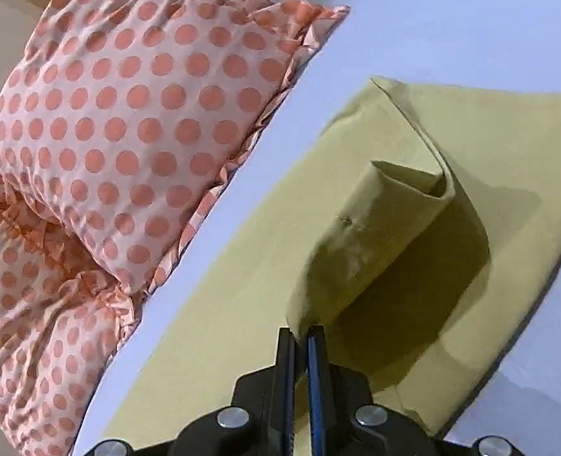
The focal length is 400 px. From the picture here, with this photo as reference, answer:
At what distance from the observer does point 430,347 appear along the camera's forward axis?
130 millimetres

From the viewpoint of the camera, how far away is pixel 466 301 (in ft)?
0.414

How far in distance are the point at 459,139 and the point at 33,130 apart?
478mm

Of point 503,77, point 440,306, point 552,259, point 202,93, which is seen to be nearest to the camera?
point 552,259

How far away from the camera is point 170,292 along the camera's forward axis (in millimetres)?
404

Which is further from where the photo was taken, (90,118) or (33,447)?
(33,447)

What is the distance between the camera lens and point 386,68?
269 millimetres

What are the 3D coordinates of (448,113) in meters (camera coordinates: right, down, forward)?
(0.084, -0.059, 0.182)

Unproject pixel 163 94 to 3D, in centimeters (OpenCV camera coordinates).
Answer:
(-12.5, -14.2, 39.3)

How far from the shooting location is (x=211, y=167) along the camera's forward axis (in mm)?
417

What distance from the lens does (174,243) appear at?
447mm

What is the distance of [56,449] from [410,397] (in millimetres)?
641

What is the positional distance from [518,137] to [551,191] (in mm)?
34

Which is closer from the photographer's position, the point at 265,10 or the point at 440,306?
the point at 440,306

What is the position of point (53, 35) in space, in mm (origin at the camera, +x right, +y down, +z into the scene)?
(-299, -252, 411)

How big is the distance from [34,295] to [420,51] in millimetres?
634

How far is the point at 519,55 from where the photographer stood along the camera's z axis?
0.514 ft

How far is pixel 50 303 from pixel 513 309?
2.147 ft

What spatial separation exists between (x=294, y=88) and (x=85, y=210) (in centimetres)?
28.0

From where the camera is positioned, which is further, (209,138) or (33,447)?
(33,447)

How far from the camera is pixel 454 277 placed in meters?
0.134

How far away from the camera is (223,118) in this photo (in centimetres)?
40.3

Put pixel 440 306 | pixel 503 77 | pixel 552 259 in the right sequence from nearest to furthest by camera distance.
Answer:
pixel 552 259, pixel 440 306, pixel 503 77
